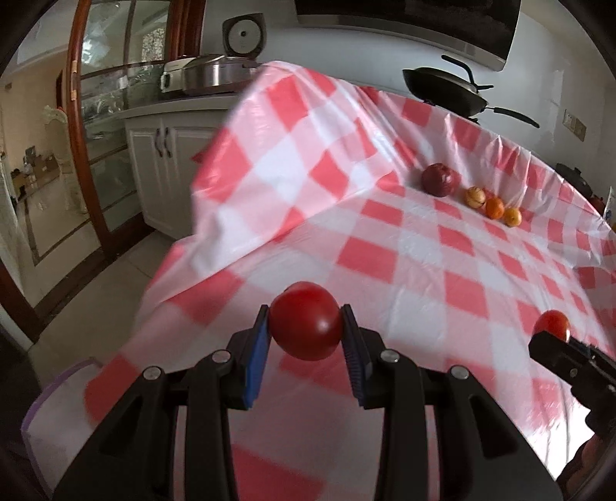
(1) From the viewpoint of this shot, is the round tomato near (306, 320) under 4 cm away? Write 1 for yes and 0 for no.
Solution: 0
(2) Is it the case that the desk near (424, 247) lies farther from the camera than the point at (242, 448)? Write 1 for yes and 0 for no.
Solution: 1
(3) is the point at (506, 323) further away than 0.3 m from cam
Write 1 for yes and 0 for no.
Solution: 0
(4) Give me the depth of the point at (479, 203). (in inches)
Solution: 14.7
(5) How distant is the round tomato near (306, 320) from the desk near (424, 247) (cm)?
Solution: 21.2
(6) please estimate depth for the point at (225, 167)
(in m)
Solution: 0.179
